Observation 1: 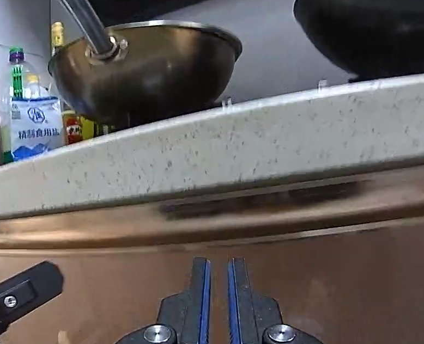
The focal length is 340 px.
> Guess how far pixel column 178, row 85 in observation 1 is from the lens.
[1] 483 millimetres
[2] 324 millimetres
1
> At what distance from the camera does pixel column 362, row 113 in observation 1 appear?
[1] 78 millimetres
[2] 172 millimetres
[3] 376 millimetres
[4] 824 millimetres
2
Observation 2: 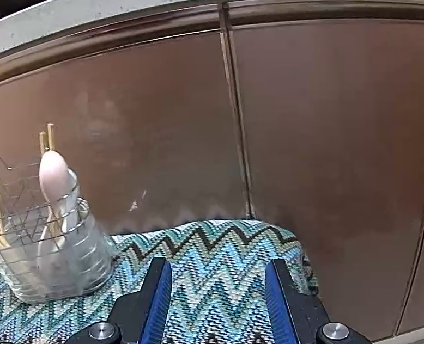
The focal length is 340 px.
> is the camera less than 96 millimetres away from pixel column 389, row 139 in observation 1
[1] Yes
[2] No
2
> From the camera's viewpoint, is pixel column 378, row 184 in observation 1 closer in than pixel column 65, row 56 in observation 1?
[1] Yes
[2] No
1
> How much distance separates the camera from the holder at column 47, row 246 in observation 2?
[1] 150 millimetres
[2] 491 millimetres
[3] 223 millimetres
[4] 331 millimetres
4
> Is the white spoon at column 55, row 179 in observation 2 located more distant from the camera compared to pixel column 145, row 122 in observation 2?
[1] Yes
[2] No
2
